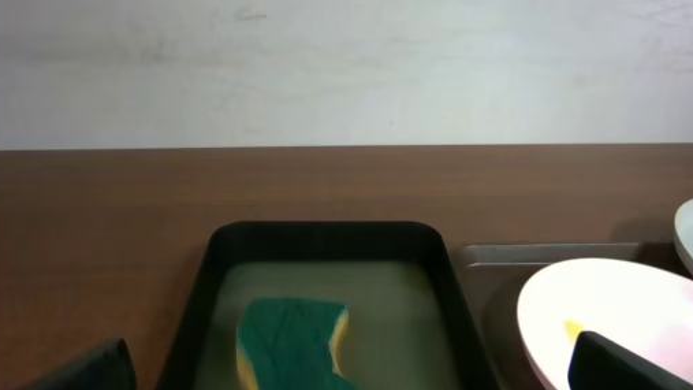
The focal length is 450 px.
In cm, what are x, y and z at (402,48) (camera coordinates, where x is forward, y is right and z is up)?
(58.7, 7.4, 19.3)

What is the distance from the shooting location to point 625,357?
77mm

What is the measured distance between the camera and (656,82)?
0.646 metres

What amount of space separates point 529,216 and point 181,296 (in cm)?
36.1

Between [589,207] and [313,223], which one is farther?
[589,207]

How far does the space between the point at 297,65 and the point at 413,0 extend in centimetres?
16.8

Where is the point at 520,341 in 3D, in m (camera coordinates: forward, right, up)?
(0.317, 0.126, -0.106)

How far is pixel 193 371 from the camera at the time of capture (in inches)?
11.02

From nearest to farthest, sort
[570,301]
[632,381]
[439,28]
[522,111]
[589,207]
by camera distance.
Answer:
[632,381]
[570,301]
[589,207]
[439,28]
[522,111]

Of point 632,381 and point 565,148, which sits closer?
point 632,381

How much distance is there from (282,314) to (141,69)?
422mm

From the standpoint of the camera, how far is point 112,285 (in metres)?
0.368

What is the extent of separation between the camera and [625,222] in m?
0.479

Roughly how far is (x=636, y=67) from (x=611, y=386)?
0.701 metres

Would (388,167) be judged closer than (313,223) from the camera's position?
No

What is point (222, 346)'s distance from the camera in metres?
0.305

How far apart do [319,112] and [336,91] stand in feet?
0.128

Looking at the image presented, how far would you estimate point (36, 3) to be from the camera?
0.521 meters

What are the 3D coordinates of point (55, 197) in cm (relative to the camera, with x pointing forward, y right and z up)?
(49.2, -32.1, -0.3)

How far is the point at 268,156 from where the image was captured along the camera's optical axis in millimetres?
603

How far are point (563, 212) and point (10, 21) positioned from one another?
67.9cm

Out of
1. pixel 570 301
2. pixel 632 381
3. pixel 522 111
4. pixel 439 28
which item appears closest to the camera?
pixel 632 381

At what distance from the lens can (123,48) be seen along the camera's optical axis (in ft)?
1.817
